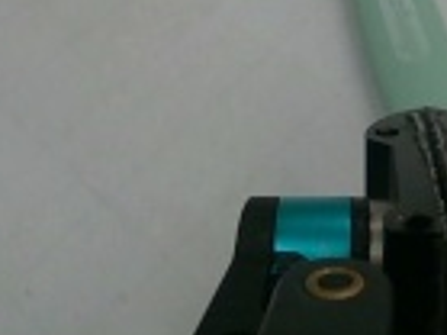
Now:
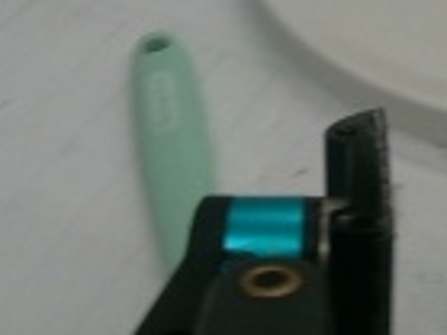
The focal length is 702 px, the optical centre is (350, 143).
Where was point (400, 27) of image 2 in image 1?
out of view
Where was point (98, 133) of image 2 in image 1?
[442, 19]
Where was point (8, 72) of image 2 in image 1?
out of view
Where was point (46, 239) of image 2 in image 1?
hidden
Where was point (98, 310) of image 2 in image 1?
out of view
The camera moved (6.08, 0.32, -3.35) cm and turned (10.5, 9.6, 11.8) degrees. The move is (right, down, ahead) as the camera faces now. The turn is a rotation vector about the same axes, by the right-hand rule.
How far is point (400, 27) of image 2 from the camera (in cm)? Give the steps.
Same point in image 1: out of view, so can't triangulate
Depth by eye: about 20.0 cm
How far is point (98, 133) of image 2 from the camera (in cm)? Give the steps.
Same point in image 1: (442, 19)
Lens distortion: small
With the camera's turn undone = (442, 19) rotated by (-10.5, -9.6, -11.8) degrees = (310, 145)
Shift in x = 310 - 98 = 212 px
Pixels from centre = 310 - 350 = -40 px
Depth = (focal length * move right - pixels from centre * move ahead) / shift = (702 * 6.08 - (-40) * (-3.35)) / 212 = (4268.16 - 134) / 212 = 4134.16 / 212 = 19.5 cm
